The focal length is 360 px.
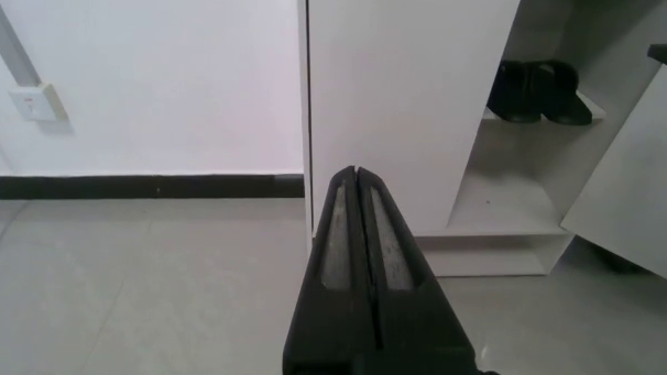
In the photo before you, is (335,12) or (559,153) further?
(559,153)

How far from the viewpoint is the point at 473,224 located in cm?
61.8

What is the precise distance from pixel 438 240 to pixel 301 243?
0.905ft

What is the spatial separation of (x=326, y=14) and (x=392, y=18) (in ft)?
0.231

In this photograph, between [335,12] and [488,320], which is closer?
[335,12]

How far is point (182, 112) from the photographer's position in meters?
0.699

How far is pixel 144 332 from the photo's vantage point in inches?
22.81

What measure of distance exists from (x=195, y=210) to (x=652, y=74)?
796mm

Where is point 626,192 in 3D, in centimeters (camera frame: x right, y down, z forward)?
(42.5, 0.8, 52.3)

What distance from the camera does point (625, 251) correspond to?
0.567 m

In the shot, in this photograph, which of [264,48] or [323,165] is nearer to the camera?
[323,165]

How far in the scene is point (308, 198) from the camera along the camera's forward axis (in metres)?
0.529

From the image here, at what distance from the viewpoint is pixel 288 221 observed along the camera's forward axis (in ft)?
2.528

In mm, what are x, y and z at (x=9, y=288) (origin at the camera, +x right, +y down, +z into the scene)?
(-589, 184, 632)

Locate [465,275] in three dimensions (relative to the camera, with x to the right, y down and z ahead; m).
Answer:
(0.253, 0.170, 0.691)

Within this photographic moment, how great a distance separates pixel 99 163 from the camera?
0.755 m

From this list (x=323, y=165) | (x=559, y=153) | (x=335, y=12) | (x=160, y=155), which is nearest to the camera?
(x=335, y=12)

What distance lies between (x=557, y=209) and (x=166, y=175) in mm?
772

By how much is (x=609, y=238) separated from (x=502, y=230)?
0.156 m

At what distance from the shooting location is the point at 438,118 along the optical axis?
1.514 ft

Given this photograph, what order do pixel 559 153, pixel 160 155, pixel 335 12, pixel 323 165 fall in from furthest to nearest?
pixel 160 155, pixel 559 153, pixel 323 165, pixel 335 12

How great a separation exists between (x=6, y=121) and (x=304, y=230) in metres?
0.627

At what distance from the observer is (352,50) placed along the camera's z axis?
0.401m
